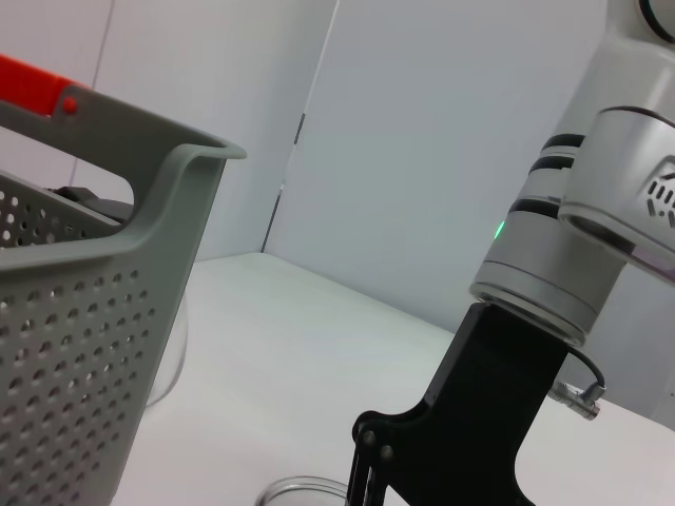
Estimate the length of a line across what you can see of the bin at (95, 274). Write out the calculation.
Real size ≈ 18.1 cm
Opposite edges: (122, 102), (122, 471)
Size in pixels = 471 - 102 = 369 px
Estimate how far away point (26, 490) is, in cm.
23.2
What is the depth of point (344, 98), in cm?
85.2
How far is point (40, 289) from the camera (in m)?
0.197
